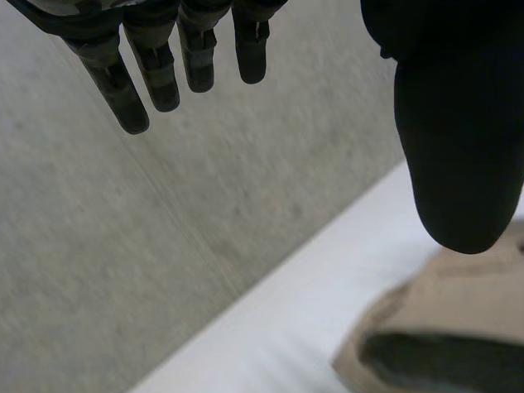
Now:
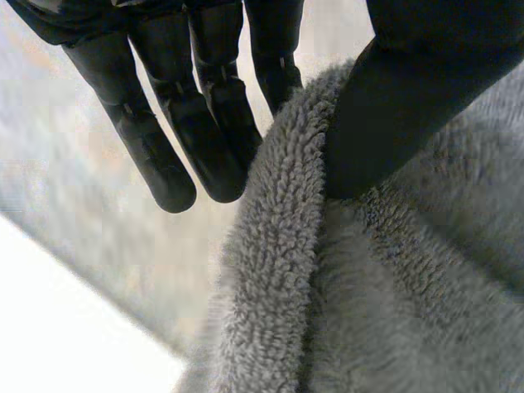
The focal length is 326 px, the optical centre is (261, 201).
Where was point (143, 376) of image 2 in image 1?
out of view
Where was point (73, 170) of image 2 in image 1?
out of view
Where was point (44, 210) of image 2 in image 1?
out of view
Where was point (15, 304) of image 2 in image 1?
out of view
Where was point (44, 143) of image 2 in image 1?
out of view
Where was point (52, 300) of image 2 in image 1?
out of view
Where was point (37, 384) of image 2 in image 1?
out of view
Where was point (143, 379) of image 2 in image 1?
out of view
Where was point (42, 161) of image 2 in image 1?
out of view
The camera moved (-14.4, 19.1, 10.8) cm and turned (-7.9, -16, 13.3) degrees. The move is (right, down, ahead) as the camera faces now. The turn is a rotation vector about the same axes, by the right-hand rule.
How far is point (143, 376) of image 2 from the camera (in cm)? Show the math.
Same point in image 1: out of view, so can't triangulate
Estimated depth ≈ 43.2 cm
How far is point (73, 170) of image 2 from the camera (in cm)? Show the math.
Same point in image 1: out of view, so can't triangulate
Estimated depth ≈ 50.4 cm
